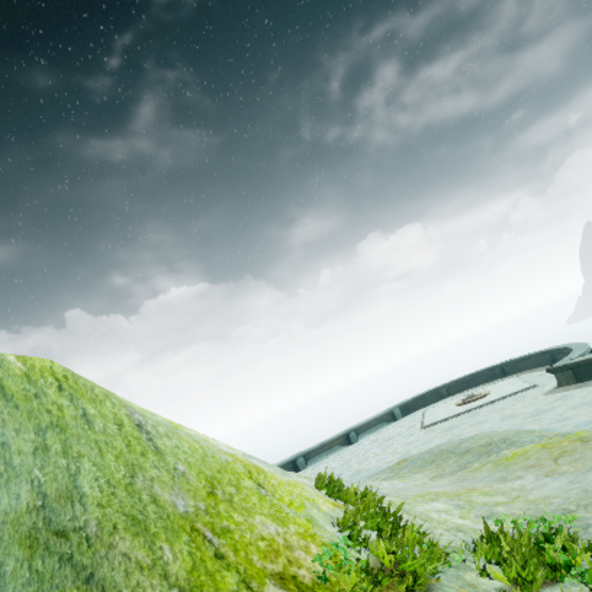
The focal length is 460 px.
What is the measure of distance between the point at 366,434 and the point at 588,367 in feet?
43.8

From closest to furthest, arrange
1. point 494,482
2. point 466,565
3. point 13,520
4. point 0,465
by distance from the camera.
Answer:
point 13,520 → point 0,465 → point 466,565 → point 494,482

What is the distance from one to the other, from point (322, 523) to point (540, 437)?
8.31m

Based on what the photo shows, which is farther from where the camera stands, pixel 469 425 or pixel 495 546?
pixel 469 425

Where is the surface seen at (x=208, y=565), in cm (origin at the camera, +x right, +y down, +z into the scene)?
(-77, 240, 405)

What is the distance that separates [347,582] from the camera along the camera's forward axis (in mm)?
4292

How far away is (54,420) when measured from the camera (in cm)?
464

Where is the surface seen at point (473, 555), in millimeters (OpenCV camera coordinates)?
(2116, 3092, 5268)

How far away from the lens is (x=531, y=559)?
4738 millimetres

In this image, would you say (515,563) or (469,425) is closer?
(515,563)

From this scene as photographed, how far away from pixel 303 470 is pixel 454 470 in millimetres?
14445

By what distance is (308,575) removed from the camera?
14.3 feet

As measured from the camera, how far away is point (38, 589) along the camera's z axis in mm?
3506

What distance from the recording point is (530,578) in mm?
4786

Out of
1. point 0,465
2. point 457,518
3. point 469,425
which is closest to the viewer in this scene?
point 0,465

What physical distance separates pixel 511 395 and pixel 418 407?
9.13m

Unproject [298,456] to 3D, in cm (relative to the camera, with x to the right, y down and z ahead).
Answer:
(18, 880, 2483)

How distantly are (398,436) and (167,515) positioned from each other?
20.4m

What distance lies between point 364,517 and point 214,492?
1.82 meters

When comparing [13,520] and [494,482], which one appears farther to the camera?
[494,482]

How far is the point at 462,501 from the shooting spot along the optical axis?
25.8 ft

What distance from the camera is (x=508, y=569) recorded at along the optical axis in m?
4.86

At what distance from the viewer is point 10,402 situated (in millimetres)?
4628
